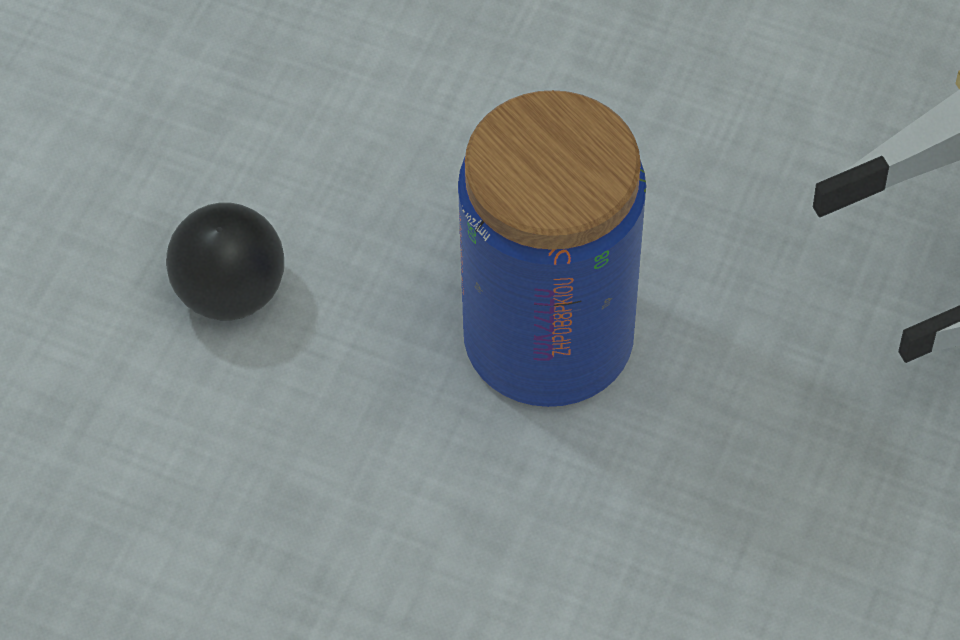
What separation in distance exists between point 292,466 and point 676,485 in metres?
0.18

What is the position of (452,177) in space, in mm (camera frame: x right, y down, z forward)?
(-14, -72, 1232)

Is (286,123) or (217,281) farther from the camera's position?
(286,123)

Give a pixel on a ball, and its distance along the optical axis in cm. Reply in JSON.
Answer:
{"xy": [225, 261], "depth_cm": 114.7}

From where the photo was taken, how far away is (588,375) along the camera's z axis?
114.0cm

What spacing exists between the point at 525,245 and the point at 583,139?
5.4cm

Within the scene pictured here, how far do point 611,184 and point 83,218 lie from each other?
31.1 centimetres

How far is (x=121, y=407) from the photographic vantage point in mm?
1167

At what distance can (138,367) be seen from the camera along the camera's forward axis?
1.18 meters

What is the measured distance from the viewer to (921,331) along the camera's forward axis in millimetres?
981

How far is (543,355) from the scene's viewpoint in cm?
111.6

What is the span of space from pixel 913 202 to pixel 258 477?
1.165 ft

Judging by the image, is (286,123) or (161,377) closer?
(161,377)

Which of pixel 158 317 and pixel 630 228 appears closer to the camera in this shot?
pixel 630 228

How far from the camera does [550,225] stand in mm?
1035

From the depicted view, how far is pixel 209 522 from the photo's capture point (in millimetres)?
1135

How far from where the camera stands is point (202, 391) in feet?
3.84

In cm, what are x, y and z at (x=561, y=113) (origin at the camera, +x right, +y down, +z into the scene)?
(3.6, -9.0, 106.4)
